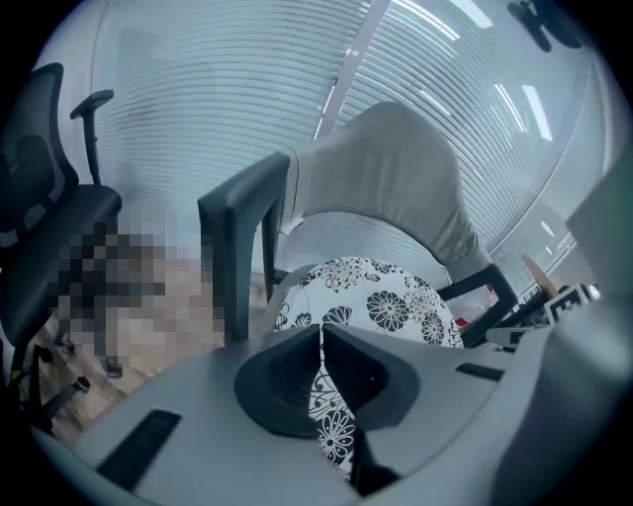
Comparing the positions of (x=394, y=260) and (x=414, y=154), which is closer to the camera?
(x=414, y=154)

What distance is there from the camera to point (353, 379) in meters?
0.071

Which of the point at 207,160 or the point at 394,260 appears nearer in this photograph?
the point at 207,160

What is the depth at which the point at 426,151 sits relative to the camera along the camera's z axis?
0.253 meters

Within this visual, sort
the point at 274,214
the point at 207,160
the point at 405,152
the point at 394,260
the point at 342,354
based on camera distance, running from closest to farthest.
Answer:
the point at 342,354
the point at 274,214
the point at 405,152
the point at 207,160
the point at 394,260

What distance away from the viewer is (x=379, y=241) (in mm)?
567

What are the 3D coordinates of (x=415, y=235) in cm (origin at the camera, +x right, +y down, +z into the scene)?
(26.6, -4.5, 36.2)

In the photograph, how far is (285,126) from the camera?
308 mm

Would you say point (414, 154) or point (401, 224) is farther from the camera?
point (401, 224)

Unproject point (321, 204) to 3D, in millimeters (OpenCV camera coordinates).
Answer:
(7, -87, 261)

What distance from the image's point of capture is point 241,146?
0.333 meters

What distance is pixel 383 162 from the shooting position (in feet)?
0.867

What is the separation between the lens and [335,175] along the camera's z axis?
23.9 centimetres

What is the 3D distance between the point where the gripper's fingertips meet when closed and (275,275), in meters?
0.209

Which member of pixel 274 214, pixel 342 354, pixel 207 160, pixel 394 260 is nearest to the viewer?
pixel 342 354

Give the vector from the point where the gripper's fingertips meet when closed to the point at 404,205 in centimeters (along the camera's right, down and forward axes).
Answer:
(20.3, -16.9, 21.8)

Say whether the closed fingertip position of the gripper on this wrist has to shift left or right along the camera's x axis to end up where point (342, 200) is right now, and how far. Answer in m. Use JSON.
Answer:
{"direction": "right", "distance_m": 0.041}

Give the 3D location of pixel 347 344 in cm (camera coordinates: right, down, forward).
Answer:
(1.7, 5.2, 7.5)

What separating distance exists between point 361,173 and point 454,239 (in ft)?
0.959

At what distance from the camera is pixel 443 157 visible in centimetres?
25.5

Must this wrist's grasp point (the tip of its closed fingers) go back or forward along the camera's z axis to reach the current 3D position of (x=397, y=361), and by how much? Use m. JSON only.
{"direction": "back", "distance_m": 0.057}

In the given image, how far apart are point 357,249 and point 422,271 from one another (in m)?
0.428

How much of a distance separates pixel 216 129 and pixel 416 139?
0.505 metres

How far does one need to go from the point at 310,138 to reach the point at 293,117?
71mm

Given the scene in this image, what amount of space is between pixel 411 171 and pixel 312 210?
250mm

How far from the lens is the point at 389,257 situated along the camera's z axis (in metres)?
0.623

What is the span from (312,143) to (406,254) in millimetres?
624
